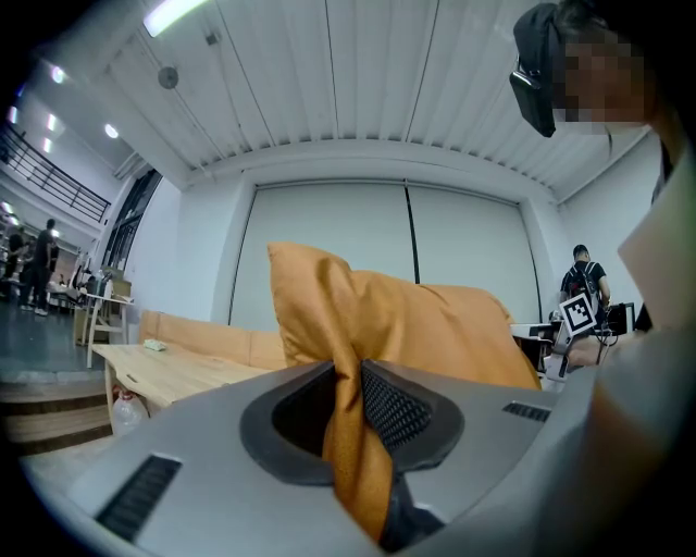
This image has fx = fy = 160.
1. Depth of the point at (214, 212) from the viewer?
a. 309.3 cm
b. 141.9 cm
b.
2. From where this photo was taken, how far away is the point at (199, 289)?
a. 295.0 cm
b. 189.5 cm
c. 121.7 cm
c.
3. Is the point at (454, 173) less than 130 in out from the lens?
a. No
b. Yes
b.
